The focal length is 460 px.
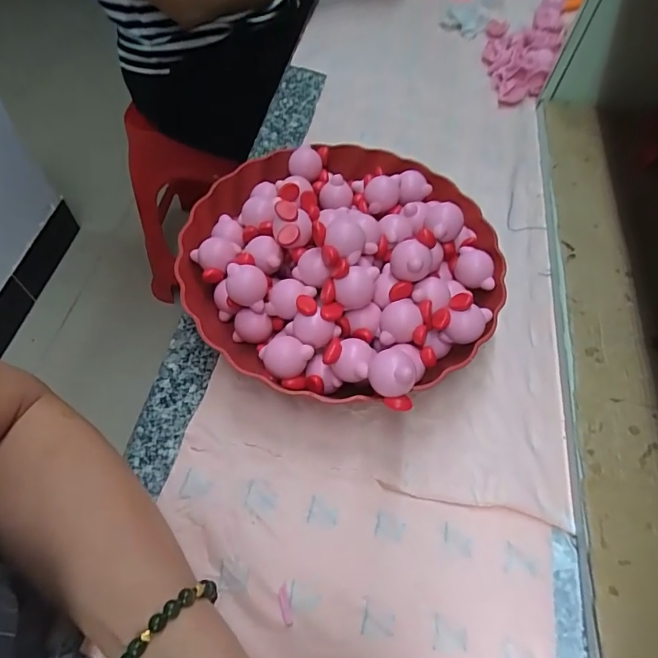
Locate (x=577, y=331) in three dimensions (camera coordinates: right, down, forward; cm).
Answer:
(20.1, 0.2, 37.2)

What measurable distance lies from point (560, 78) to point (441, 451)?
0.464m

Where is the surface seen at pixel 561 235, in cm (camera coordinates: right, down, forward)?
(21.7, -8.8, 43.0)

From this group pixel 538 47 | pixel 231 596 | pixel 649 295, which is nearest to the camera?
pixel 231 596

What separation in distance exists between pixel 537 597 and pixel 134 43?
0.882 m

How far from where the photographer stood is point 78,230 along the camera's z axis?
1.418 metres

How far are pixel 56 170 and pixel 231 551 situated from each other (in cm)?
134.5

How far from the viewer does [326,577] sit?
11.03 inches

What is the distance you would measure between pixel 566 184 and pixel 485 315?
234mm

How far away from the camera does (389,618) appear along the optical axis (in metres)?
0.272

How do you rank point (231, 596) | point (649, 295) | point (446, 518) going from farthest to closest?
1. point (649, 295)
2. point (446, 518)
3. point (231, 596)

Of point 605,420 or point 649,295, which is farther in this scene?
point 649,295

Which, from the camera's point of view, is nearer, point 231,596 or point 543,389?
point 231,596

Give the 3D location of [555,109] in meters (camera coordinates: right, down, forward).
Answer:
(0.266, -0.258, 0.540)

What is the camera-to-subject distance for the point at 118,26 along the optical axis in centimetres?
72.4

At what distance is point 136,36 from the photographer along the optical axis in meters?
0.717

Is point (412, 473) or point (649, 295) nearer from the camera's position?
point (412, 473)

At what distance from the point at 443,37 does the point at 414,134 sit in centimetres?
21.5

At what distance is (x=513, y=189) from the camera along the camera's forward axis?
47.7cm

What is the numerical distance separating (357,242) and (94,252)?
132.1 cm

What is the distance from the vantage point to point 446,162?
20.76 inches

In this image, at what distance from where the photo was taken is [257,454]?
31.6 centimetres

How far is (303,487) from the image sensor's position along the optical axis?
307 millimetres
